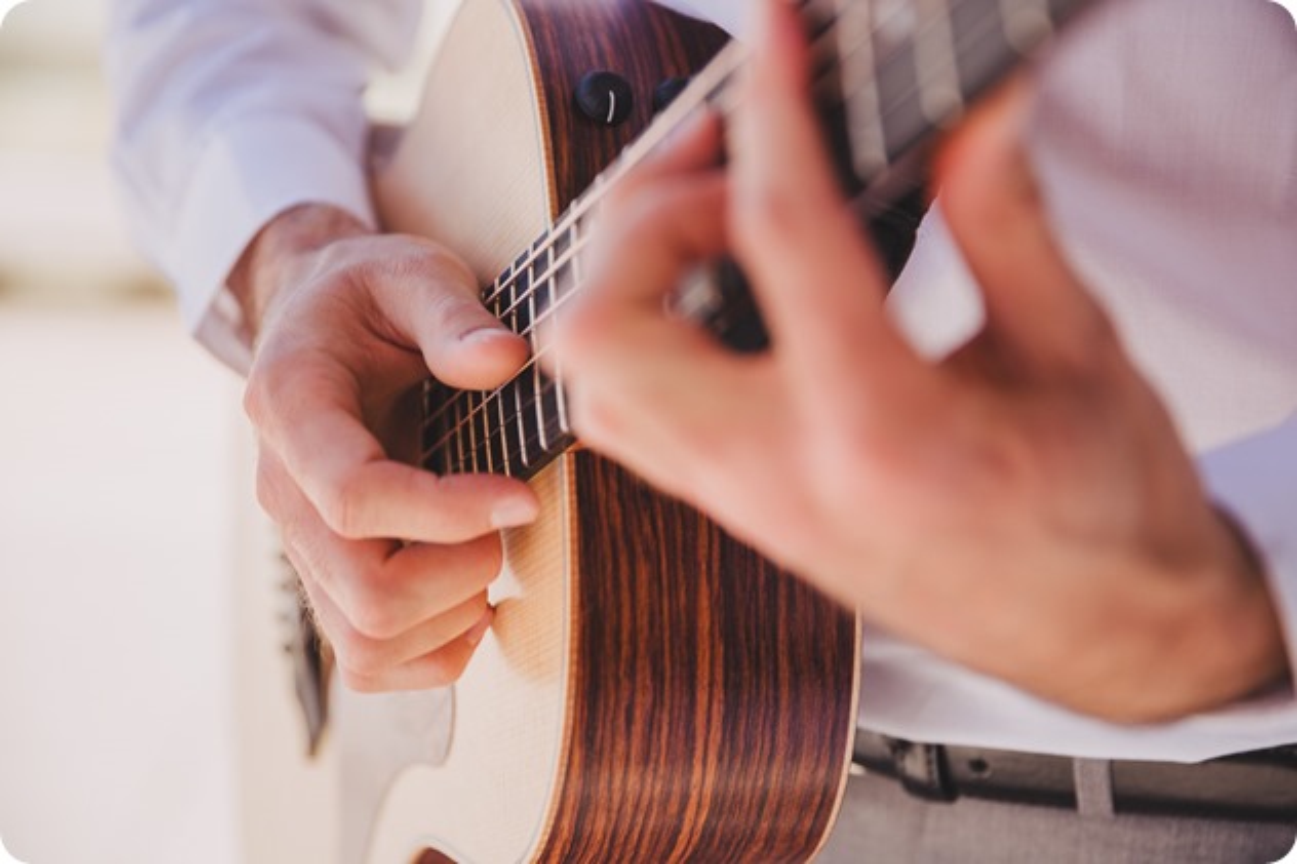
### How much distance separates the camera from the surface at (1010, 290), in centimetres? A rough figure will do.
about 39 cm

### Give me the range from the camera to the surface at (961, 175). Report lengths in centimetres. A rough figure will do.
about 39 cm

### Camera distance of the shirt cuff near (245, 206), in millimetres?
about 718 mm

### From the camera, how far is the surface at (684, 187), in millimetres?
about 413 mm

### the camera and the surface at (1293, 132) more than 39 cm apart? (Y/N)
Y

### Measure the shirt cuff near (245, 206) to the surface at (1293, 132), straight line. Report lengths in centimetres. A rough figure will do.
about 39 cm

